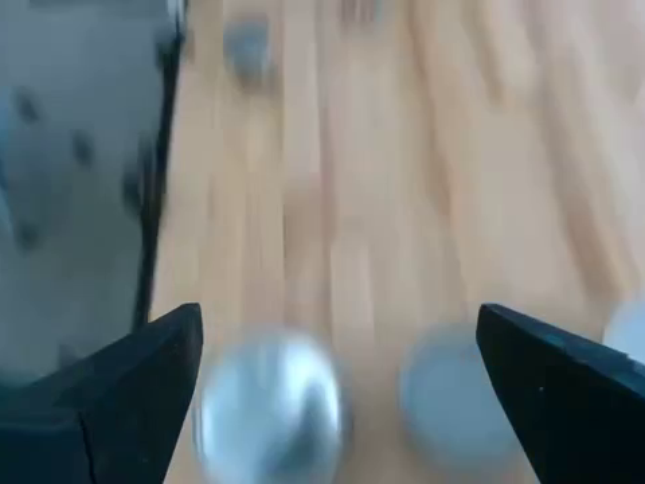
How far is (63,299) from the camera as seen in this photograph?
4.644 ft

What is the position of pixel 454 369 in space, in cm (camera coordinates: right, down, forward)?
(6.7, 6.4, 22.3)

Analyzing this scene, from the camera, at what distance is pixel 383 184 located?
504 mm

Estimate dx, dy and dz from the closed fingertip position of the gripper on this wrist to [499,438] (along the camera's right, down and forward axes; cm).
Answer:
(7.7, 7.4, 9.9)

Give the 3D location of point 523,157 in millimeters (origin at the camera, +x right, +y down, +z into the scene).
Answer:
(226, -95, 502)

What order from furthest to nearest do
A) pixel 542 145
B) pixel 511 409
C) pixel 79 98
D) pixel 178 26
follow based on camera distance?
pixel 79 98
pixel 178 26
pixel 542 145
pixel 511 409

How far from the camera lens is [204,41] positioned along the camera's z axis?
2.061 feet

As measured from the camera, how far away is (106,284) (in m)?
1.420

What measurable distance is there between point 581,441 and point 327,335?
0.373 meters

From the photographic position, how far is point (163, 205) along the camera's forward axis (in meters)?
0.521

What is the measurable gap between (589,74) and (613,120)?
0.070 m

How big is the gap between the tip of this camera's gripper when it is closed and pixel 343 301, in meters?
0.347

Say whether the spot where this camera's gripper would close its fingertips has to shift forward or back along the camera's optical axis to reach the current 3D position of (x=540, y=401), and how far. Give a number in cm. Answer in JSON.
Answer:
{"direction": "back", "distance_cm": 2.4}

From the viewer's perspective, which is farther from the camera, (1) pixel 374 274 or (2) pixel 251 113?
(2) pixel 251 113

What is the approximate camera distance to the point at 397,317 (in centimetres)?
44.2

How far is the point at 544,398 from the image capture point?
0.084 meters

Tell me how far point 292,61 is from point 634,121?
1.378 feet

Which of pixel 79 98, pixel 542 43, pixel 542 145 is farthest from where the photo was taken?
pixel 79 98

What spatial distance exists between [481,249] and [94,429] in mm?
450

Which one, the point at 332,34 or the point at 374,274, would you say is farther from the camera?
the point at 332,34

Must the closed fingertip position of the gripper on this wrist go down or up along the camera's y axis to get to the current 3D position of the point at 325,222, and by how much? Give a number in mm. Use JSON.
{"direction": "up", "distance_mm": 41}

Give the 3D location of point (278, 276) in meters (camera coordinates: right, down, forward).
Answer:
(-0.048, 0.037, 0.472)

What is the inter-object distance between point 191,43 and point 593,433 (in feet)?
2.246

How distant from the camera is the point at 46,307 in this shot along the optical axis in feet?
4.627

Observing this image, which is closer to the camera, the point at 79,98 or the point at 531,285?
the point at 531,285

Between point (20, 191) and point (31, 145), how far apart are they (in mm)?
207

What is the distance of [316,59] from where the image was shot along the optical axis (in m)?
0.592
